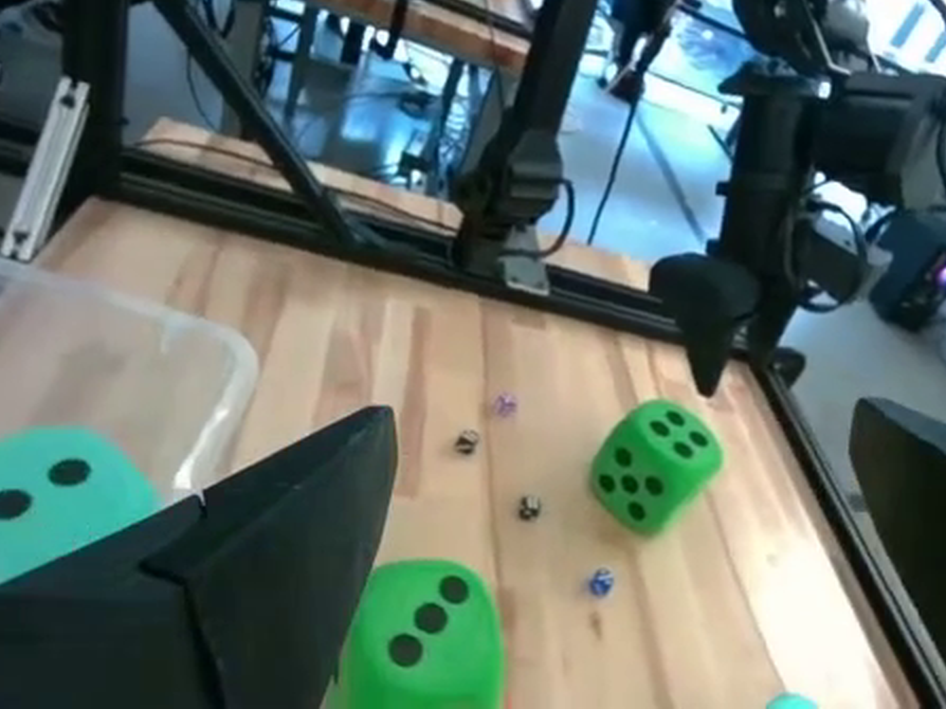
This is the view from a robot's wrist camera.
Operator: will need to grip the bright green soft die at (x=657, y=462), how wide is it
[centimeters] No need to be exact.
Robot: about 11 centimeters
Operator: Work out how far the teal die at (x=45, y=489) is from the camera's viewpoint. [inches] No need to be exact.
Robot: about 13 inches
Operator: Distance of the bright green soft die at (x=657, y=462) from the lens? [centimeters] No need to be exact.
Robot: about 53 centimeters
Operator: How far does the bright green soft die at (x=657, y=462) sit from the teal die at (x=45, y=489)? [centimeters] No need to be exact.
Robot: about 38 centimeters
